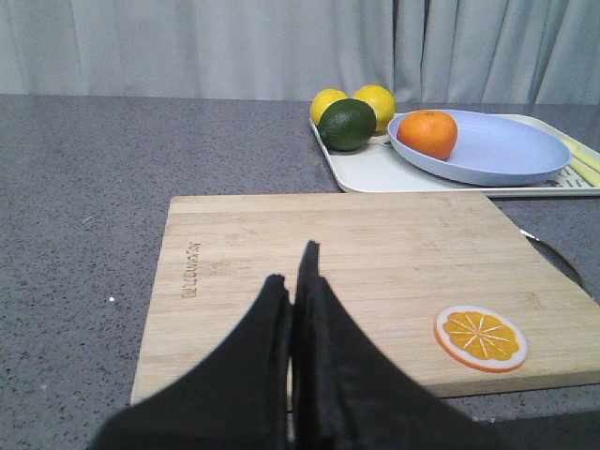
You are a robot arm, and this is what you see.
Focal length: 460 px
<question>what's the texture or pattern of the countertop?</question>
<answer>It's dark grey with fine light speckles.</answer>
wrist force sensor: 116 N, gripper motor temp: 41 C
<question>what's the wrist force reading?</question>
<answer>The wrist force sensor reads 116 N.</answer>
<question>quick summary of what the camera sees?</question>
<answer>A wooden cutting board with a citrus slice on it sits on a dark speckled surface, with fruit-like items and a blue plate on a white tray behind it and a dark gripper in front.</answer>
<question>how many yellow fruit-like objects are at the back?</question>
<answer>Two</answer>
<question>Depth of the wooden cutting board seen at (376, 254) from the viewer (millimeters)? Roughly is fine.</question>
<answer>389</answer>
